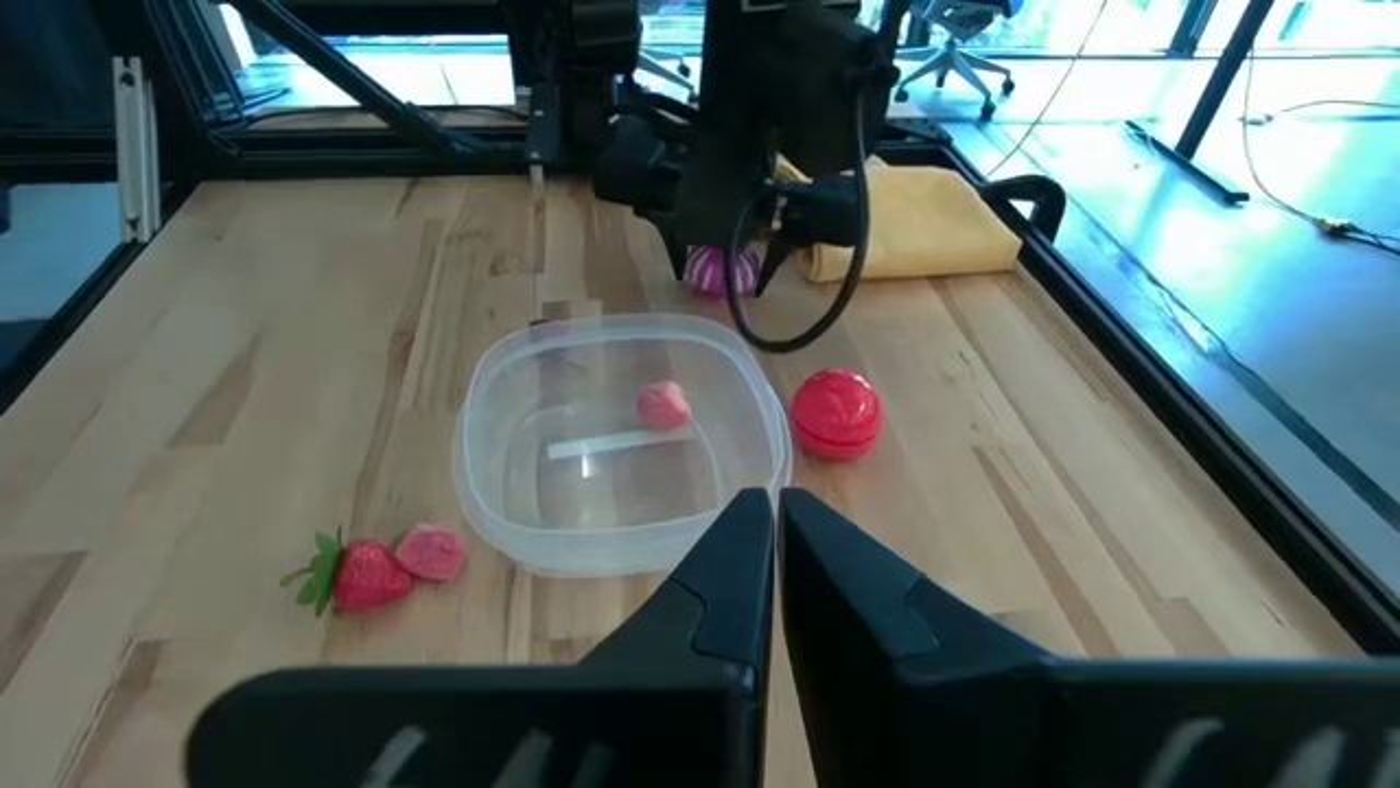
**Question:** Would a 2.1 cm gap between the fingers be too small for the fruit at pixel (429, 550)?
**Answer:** Yes

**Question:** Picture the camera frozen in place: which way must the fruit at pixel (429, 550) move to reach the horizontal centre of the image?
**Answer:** Right

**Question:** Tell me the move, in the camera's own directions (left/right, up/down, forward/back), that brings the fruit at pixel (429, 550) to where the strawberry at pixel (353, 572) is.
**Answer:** 2.8 cm to the left, 0.6 cm down, 2.1 cm back

